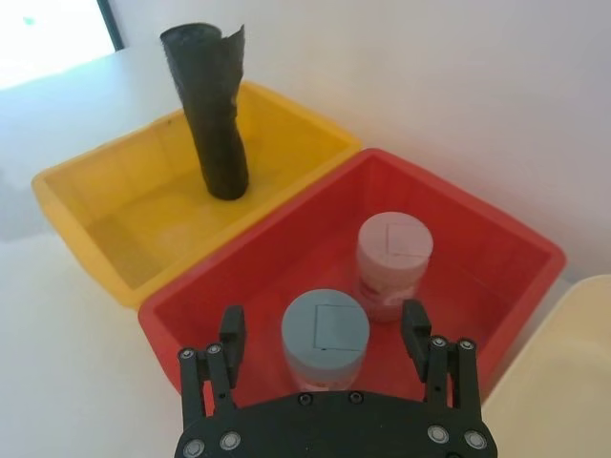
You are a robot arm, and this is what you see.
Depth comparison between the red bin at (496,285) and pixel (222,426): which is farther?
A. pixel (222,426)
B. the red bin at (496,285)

B.

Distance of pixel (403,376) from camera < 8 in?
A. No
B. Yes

A.

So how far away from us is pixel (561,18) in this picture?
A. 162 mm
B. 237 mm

B.

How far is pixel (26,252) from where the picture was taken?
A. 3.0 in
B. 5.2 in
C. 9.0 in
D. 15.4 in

D.

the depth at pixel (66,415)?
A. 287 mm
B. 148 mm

A.

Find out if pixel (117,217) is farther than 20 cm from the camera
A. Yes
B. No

A.

